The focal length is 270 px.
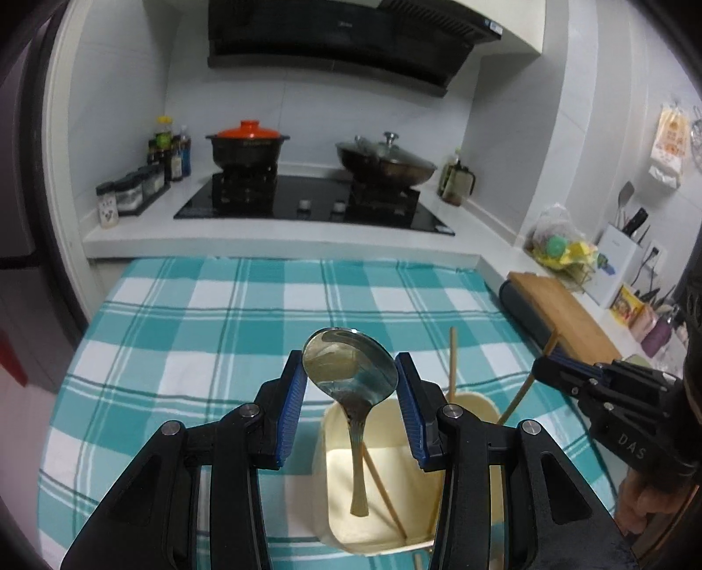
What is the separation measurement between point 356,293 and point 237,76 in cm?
90.7

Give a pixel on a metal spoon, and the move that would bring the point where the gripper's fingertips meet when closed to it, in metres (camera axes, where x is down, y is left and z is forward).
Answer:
(347, 364), offset (-0.005, 0.000, -0.023)

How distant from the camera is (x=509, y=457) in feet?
0.198

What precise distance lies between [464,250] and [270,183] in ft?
1.869

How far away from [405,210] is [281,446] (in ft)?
2.620

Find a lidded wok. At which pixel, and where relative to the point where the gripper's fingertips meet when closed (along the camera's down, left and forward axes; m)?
(386,160), offset (-0.370, -0.098, 0.506)

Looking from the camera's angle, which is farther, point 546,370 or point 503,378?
point 503,378

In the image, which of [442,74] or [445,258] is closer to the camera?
[445,258]

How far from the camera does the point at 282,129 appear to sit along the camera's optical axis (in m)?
0.867

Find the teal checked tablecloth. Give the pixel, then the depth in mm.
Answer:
(198, 315), 395 mm

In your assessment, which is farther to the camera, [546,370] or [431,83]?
[431,83]

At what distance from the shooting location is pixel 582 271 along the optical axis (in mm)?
621

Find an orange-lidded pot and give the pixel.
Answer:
[248,147]

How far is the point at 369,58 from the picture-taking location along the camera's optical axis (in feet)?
2.182

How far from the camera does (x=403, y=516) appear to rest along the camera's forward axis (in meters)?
0.211

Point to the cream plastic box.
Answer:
(323, 491)

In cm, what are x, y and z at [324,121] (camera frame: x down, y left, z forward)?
(-63.9, 9.3, 87.8)

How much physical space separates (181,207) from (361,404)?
2.360 feet

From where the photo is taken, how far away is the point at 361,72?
0.739 metres

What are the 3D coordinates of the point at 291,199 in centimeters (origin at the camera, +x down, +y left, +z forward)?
(-25.1, 15.8, 71.0)

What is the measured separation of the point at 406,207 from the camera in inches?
31.21

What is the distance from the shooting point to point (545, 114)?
54.5 centimetres
